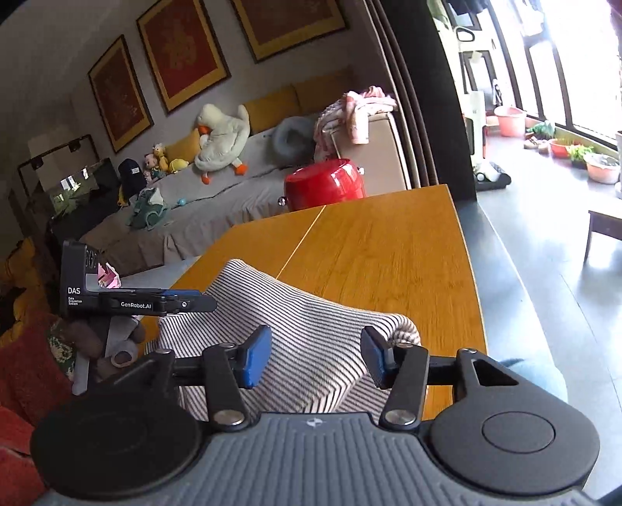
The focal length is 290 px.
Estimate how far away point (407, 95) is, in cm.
102.6
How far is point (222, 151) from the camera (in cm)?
176.5
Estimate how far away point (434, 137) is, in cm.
127.2
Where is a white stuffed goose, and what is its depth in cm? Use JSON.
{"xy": [228, 134], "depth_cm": 179.9}
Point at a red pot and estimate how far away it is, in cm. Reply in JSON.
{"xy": [331, 181], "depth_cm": 82.1}
